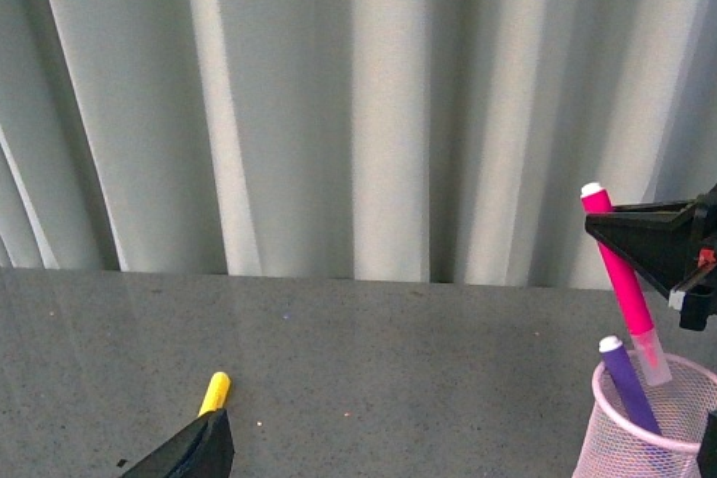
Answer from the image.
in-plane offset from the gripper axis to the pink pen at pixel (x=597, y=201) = right: 9.2 centimeters, then down: 3.3 centimeters
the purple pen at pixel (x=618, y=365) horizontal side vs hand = right
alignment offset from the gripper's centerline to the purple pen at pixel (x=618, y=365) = right: 12.3 centimeters, then down: 13.9 centimeters
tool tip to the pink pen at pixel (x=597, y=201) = 23.9 centimeters
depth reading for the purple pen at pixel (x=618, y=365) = 35.9 centimeters
